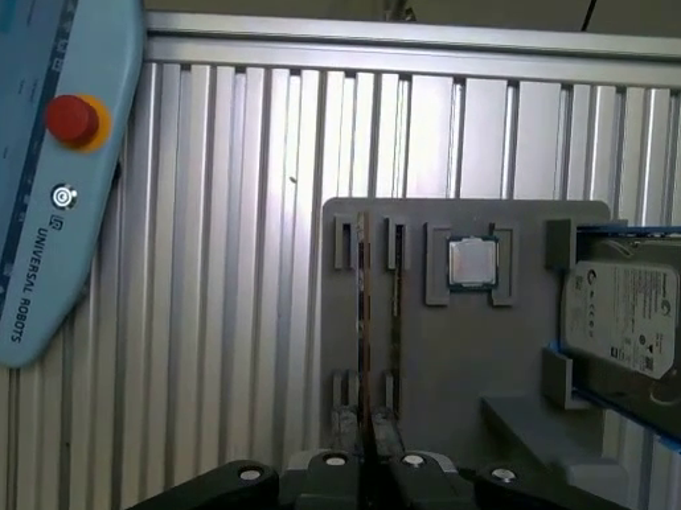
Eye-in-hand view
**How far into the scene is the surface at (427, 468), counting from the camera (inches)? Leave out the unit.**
4.5

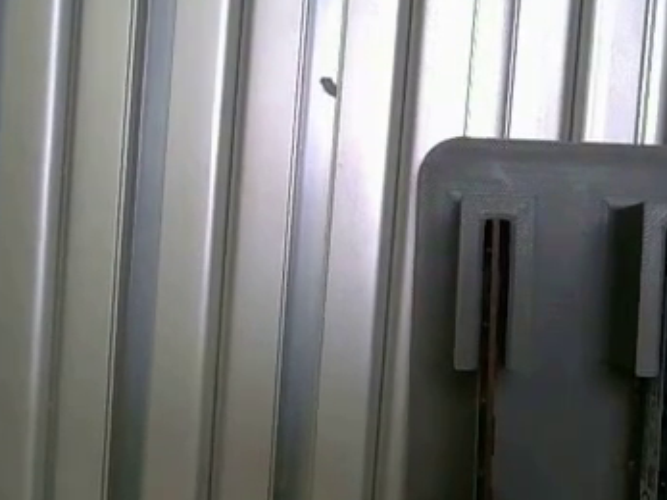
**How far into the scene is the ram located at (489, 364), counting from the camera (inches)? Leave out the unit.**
6.5

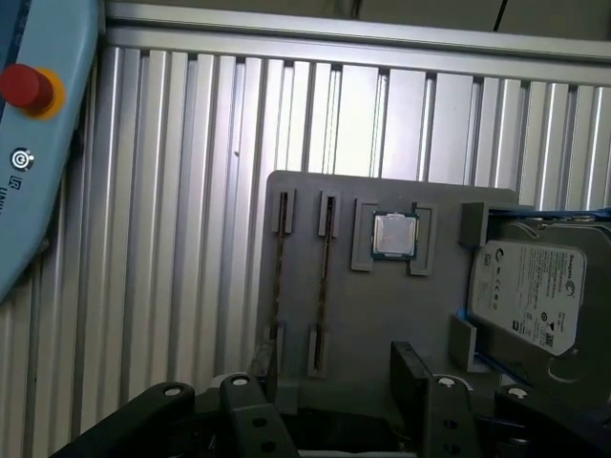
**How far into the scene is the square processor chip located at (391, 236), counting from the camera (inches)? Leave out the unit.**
11.6

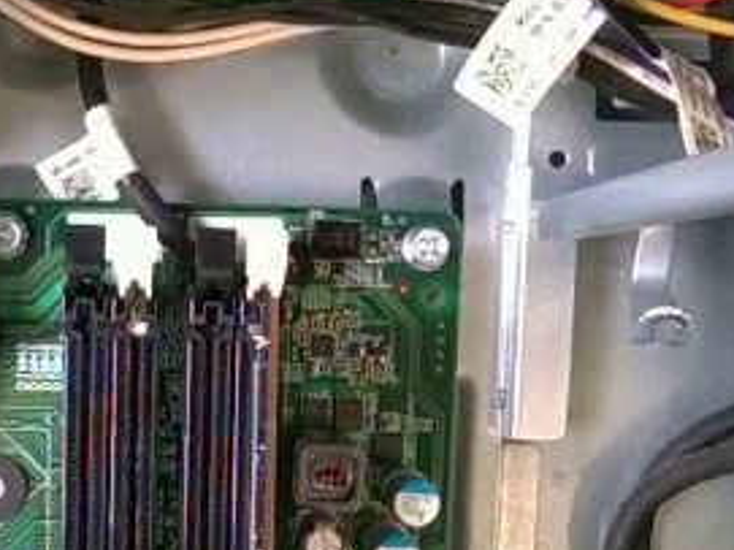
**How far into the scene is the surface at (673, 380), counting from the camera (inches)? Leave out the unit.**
8.4

